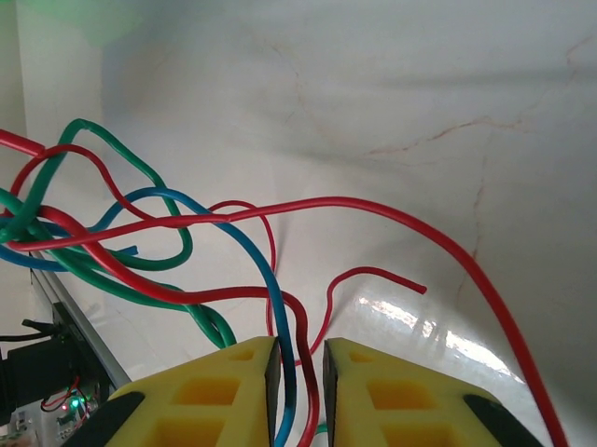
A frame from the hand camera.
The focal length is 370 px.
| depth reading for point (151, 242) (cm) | 25.3 |
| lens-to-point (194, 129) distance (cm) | 19.6 |
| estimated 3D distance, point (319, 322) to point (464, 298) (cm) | 5.9 |
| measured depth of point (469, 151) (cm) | 9.6 |
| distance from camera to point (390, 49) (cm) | 10.9 |
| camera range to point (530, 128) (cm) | 8.6 |
